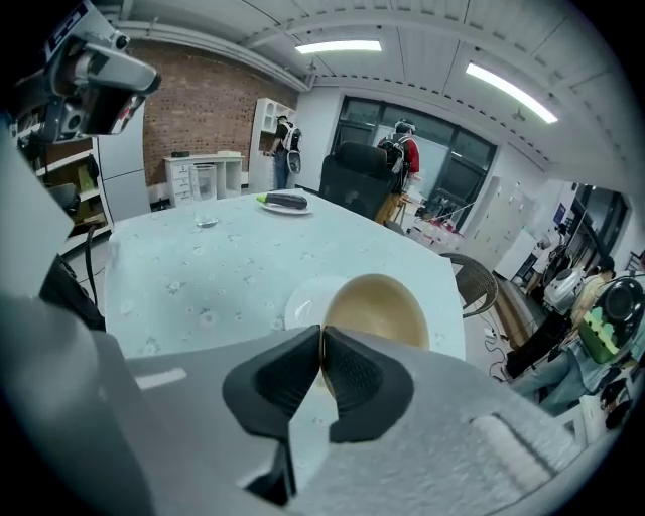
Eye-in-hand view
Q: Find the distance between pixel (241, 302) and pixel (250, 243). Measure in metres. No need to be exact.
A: 0.14
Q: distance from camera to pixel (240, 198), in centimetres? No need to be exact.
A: 47
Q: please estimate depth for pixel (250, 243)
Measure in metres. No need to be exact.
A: 0.29
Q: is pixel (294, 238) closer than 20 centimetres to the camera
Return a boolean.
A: False
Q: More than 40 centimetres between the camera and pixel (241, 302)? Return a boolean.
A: False
